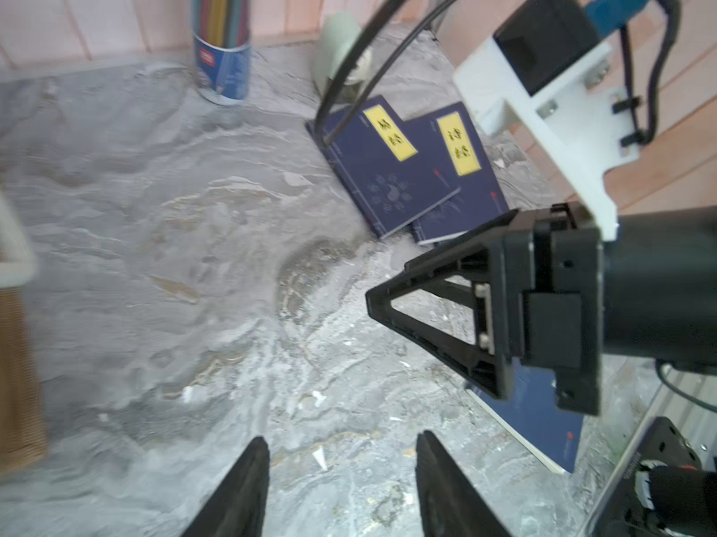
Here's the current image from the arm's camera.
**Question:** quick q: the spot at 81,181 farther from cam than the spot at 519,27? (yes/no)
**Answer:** Yes.

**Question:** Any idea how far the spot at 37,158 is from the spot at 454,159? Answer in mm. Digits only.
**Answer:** 475

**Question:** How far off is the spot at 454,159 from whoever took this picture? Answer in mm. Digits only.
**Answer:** 428

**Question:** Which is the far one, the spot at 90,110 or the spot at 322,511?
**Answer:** spot at 90,110

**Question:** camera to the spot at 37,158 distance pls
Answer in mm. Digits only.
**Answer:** 284

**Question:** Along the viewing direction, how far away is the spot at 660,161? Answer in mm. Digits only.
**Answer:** 495

